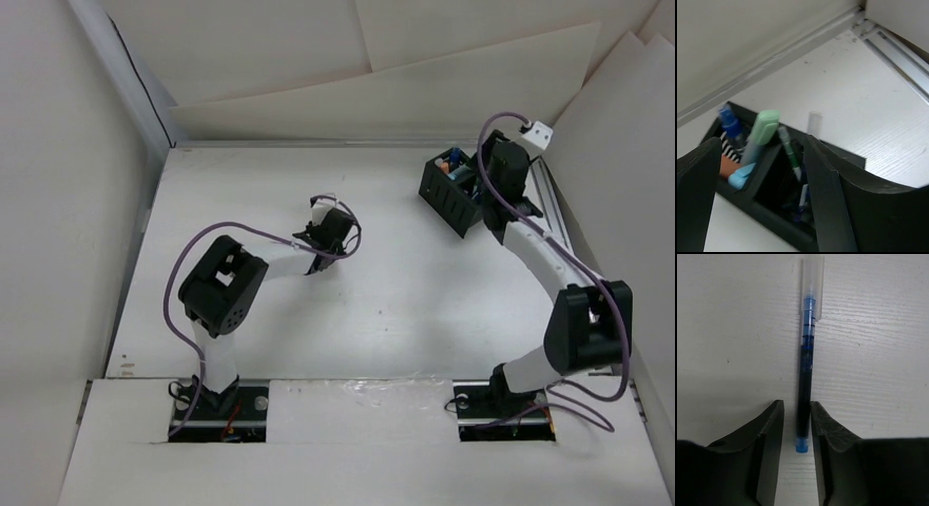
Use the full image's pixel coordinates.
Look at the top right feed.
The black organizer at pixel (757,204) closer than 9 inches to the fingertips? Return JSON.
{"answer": true}

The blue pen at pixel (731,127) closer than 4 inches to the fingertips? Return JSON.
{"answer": false}

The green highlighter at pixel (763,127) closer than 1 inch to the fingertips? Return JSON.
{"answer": false}

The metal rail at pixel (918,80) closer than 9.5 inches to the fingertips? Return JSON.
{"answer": false}

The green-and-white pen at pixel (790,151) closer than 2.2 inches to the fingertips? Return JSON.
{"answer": false}

